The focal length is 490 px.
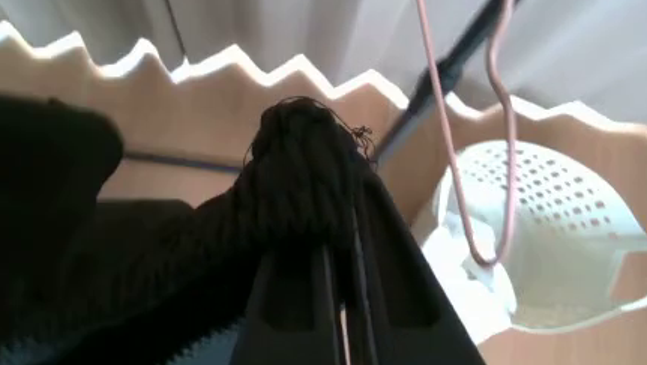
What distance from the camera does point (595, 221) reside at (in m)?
1.108

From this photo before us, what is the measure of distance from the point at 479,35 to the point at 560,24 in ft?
2.396

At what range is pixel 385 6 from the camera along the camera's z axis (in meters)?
1.032

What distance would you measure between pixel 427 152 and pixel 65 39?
1.013 metres

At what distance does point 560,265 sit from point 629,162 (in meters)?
0.499

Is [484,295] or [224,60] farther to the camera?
[224,60]

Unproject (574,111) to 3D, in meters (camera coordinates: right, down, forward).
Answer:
(0.703, -0.197, 1.403)

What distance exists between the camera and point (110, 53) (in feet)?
4.165

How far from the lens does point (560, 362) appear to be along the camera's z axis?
4.176 feet

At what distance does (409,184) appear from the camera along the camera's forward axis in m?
1.348

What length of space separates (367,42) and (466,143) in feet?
1.417

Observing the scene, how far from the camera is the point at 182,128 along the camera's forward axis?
4.299 ft

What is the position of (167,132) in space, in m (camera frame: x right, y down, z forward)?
(-0.425, -0.134, 1.301)

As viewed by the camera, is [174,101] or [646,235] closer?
[646,235]

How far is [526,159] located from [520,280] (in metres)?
0.303

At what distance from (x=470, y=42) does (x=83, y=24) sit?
106.5cm

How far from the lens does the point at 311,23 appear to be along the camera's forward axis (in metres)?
1.111

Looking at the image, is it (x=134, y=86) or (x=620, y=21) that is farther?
(x=134, y=86)

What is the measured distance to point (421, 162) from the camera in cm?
136.9

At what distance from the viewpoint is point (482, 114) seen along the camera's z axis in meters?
1.421

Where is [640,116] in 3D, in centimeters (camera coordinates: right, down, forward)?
(87.4, -18.1, 138.4)
